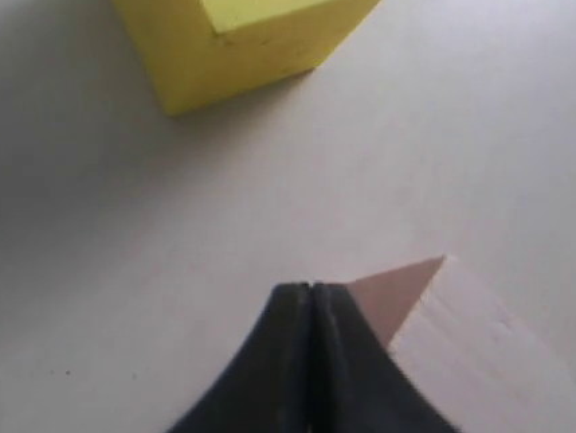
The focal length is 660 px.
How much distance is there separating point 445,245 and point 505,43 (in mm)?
95

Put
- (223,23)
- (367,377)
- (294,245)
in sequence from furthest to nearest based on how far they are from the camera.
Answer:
(294,245) > (223,23) > (367,377)

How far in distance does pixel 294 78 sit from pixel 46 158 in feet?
0.279

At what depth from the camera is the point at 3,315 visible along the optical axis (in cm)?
17.8

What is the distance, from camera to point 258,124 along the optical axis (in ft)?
0.711

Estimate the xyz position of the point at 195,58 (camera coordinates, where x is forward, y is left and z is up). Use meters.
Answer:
(0.167, 0.024, 0.040)

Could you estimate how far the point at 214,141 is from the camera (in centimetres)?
21.0

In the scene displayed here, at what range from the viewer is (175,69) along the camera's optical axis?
18.2cm

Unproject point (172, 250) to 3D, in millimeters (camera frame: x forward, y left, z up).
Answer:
(197, 34, -10)

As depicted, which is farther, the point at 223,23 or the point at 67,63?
the point at 67,63

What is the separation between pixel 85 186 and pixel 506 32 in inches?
7.10

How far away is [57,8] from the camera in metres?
0.201

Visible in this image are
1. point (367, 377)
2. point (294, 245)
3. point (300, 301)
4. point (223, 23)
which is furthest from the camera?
point (294, 245)

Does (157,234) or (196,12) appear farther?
(157,234)

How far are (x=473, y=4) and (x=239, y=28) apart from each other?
0.146 metres

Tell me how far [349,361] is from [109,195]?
0.402 feet

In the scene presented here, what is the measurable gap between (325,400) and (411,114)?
16.7 centimetres

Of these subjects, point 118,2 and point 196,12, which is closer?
point 196,12

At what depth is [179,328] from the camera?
7.60 inches

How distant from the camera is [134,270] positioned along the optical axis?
0.192 meters

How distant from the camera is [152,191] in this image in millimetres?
199

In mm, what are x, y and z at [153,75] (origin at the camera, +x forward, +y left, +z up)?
(200, 41, 43)

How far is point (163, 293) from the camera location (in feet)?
0.635
